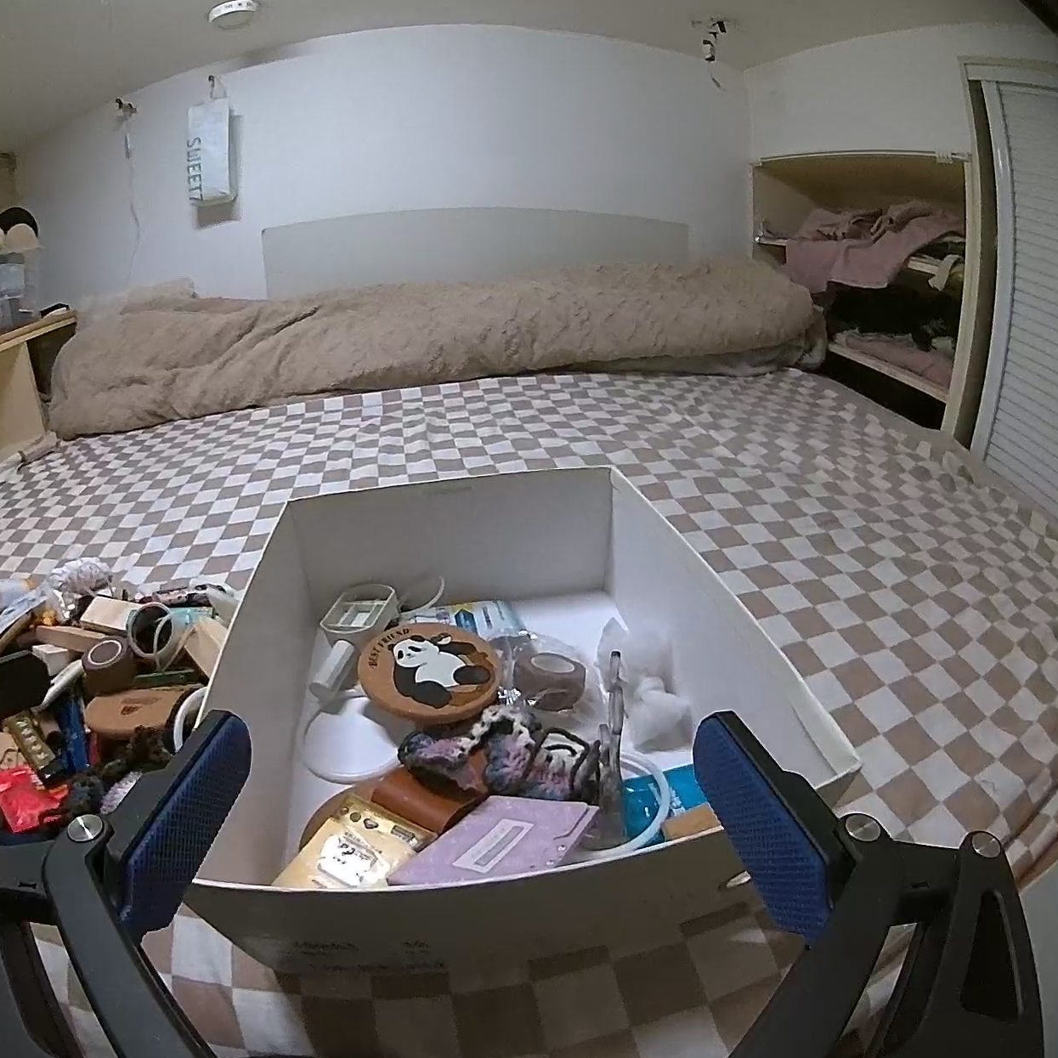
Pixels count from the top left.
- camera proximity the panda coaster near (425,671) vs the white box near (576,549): panda coaster
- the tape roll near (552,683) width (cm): 5
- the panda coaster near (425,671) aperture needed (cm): 9
